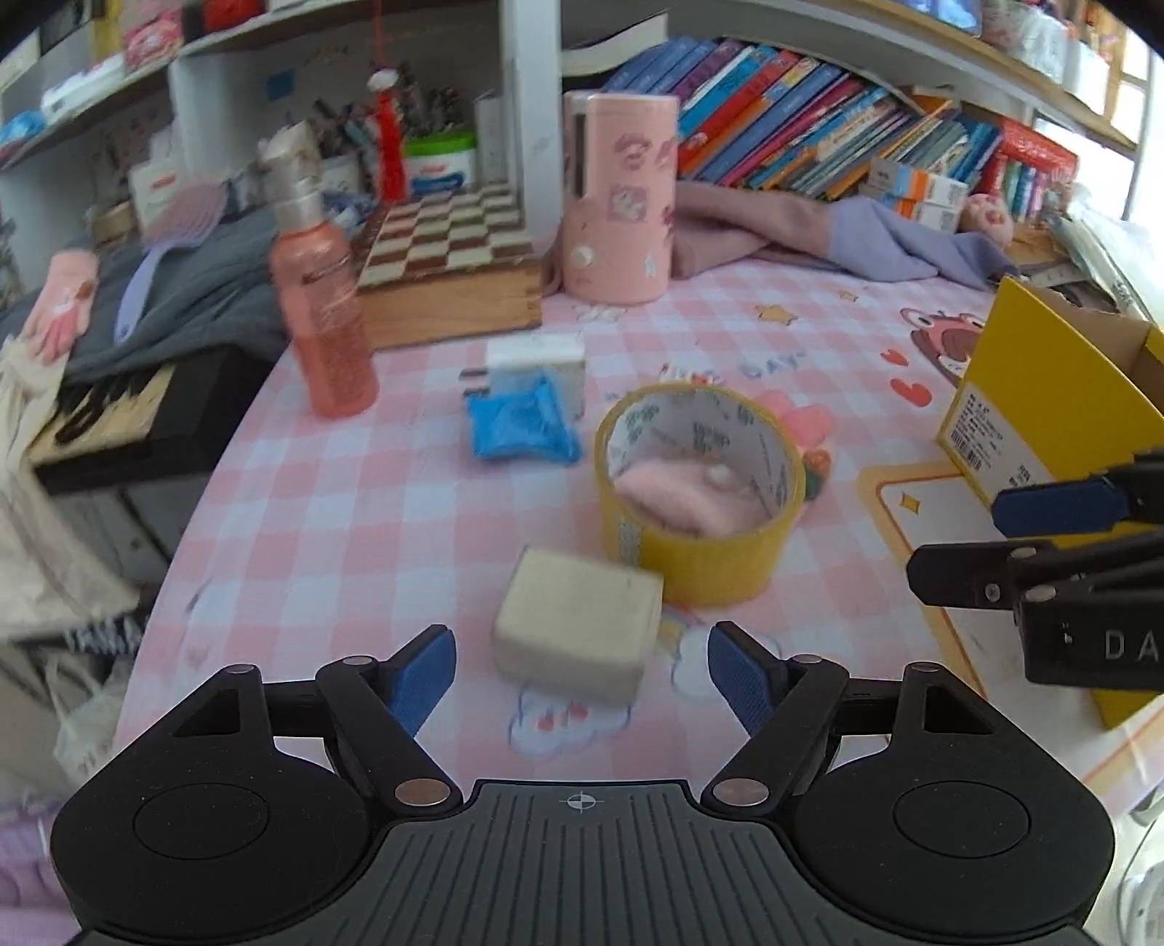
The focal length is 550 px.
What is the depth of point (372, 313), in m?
0.33
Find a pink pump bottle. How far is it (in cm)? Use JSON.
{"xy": [313, 277], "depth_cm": 23.2}
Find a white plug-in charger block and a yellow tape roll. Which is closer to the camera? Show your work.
White plug-in charger block: pixel (575, 629), depth ≈ 17.3 cm
Yellow tape roll: pixel (660, 418), depth ≈ 24.0 cm
Compare the depths: 17.3 < 24.0
Closer: white plug-in charger block
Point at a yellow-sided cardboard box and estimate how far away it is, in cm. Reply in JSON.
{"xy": [1008, 428], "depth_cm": 22.5}
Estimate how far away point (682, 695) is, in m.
0.18
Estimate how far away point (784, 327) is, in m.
0.38
